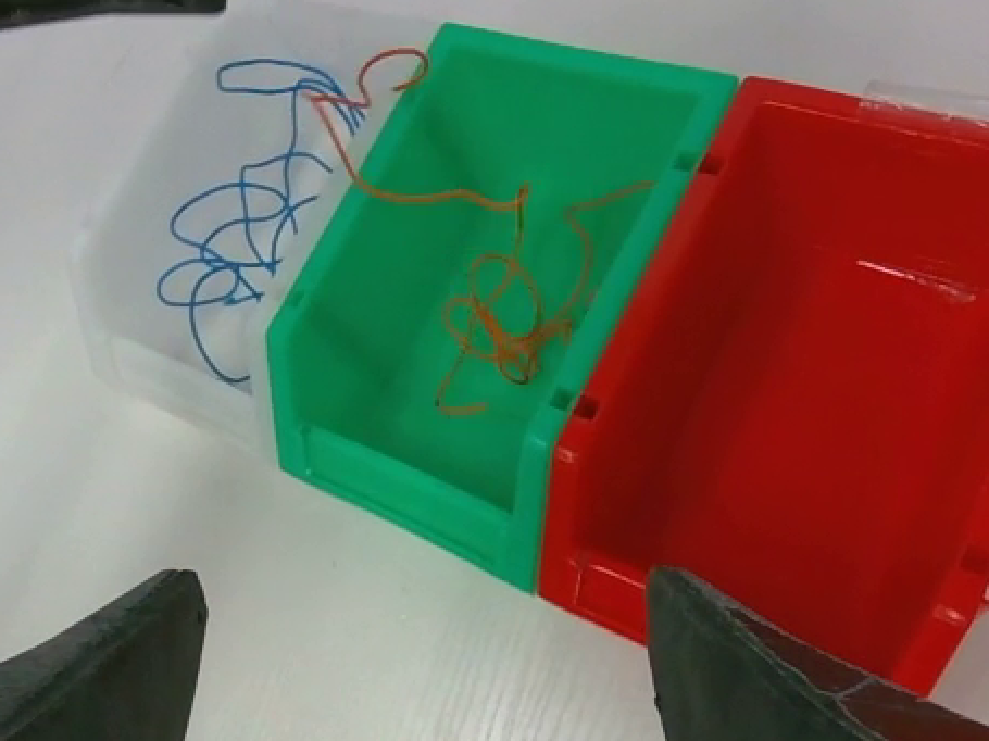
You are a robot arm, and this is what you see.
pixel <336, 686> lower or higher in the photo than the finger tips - Lower.
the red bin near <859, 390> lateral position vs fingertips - Right 15.6 cm.
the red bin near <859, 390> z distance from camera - 33.4 cm.
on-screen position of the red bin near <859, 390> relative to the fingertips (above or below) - Above.
